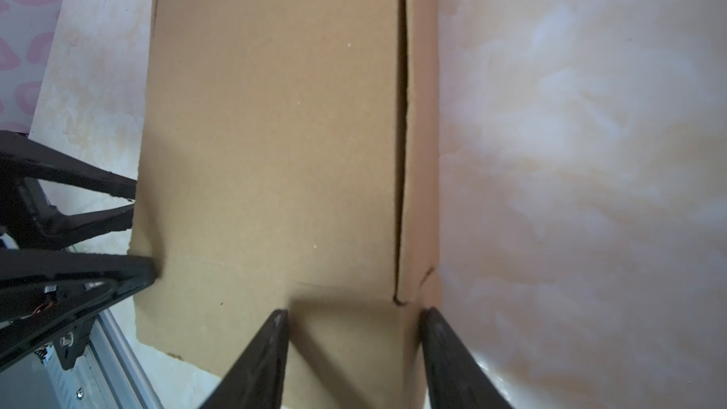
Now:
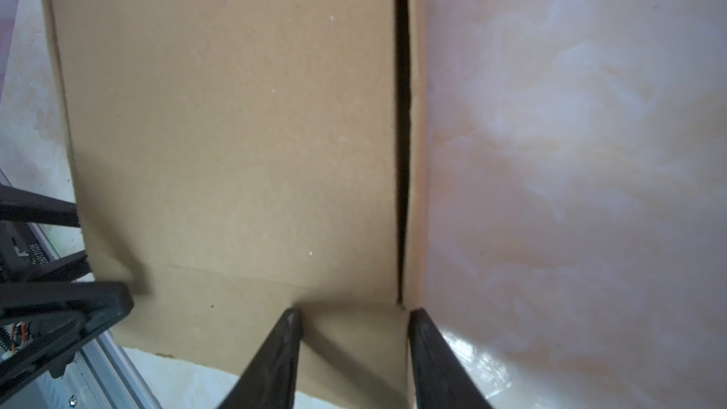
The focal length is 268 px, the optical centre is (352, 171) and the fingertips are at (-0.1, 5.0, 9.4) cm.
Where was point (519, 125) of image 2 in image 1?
[504, 145]
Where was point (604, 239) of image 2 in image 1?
[582, 258]
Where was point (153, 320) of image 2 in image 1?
[170, 316]
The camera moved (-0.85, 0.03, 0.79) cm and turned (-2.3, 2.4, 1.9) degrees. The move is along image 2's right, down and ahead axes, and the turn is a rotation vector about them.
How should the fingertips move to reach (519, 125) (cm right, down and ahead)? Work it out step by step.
Same point in image 1: (504, 145)
Lens distortion: small
With the camera's turn undone = (504, 145) rotated by (2.3, -2.4, -1.9) degrees = (489, 130)
Disparity in x = 489 - 519 = -30 px
Pixels from centre = 489 - 352 = 137 px
Depth = (focal length * move right - pixels from centre * move ahead) / disparity = (268 * (-0.85) - 137 * 0.79) / (-30) = (-227.8 - 108.23) / (-30) = -336.03 / (-30) = 11.2 cm
Right of the camera = (x - centre x) * depth / focal length = (519 - 352) * 11.2 / 268 = 7.0 cm
Down from the camera = (y - centre y) * depth / focal length = (125 - 171) * 11.2 / 268 = -1.9 cm
Offset = (right, down, depth) - fingertips = (7.0, -1.9, 11.2) - (-0.1, 5.0, 9.4) = (7.1, -6.9, 1.8) cm
Is that point where the fingertips would close? no
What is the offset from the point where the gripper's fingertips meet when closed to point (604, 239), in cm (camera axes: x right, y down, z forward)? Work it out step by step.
Same point in image 1: (582, 258)
Lens distortion: small
With the camera's turn undone = (582, 258) rotated by (2.3, -2.4, -1.9) degrees = (563, 236)
Disparity in x = 563 - 604 = -41 px
Pixels from centre = 563 - 352 = 211 px
Depth = (focal length * move right - pixels from centre * move ahead) / disparity = (268 * (-0.85) - 211 * 0.79) / (-41) = (-227.8 - 166.69) / (-41) = -394.49 / (-41) = 9.6 cm
Right of the camera = (x - centre x) * depth / focal length = (604 - 352) * 9.6 / 268 = 9.0 cm
Down from the camera = (y - centre y) * depth / focal length = (239 - 171) * 9.6 / 268 = 2.4 cm
Offset = (right, down, depth) - fingertips = (9.0, 2.4, 9.6) - (-0.1, 5.0, 9.4) = (9.1, -2.6, 0.2) cm
Is that point where the fingertips would close? no
